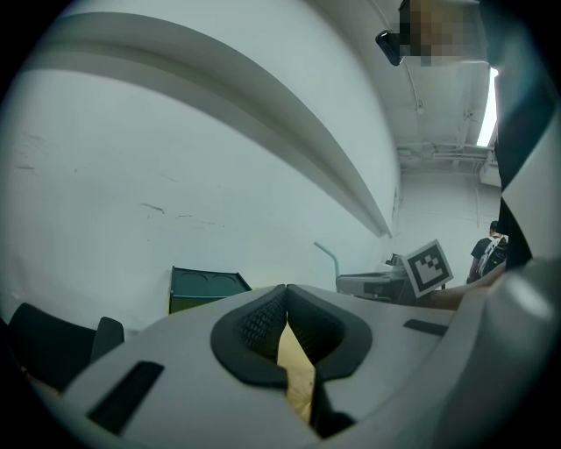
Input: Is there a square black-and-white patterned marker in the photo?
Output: Yes, there is.
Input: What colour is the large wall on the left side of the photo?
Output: The wall is white.
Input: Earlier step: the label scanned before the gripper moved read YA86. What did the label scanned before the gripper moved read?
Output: The label read YA86.
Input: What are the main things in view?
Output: Gripper jaws, white wall, dark green box, black-and-white marker, ceiling light, people
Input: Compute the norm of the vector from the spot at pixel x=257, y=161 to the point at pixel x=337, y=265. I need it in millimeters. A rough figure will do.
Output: 948 mm
